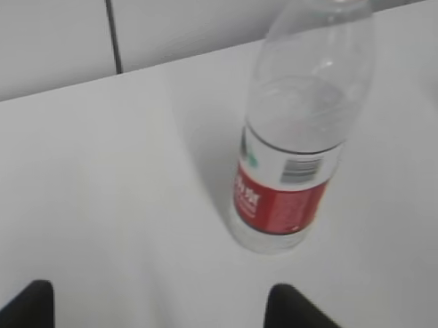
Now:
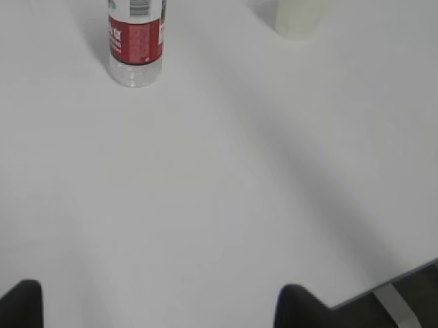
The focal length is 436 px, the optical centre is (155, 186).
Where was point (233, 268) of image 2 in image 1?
out of view
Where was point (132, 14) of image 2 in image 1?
[285, 180]
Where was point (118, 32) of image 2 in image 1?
[255, 195]
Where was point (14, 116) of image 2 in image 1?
[90, 304]
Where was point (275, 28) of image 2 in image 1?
out of view
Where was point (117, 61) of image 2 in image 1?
[246, 225]
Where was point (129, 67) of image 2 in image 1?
[264, 234]
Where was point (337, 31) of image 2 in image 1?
out of view
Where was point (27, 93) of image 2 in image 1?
[110, 261]
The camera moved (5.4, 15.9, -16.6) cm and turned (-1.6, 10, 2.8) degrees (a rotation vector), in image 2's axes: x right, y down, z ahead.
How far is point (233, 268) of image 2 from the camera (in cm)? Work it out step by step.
In image 1: out of view, so can't triangulate
Estimated depth ≈ 37.5 cm
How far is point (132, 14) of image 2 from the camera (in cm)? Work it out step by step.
In image 1: (285, 180)
Lens distortion: small
With the camera's turn undone = (285, 180) rotated by (1.6, -10, -2.8) degrees = (205, 164)
Disparity in y = 164 − 14 = 150 px
Pixels from centre = 164 − 186 = -22 px
Depth = (focal length × move down − pixels from centre × move ahead) / disparity = (436 × 15.9 − (-22) × (-16.6)) / 150 = (6932.4 − 365.2) / 150 = 6567.2 / 150 = 43.8 cm
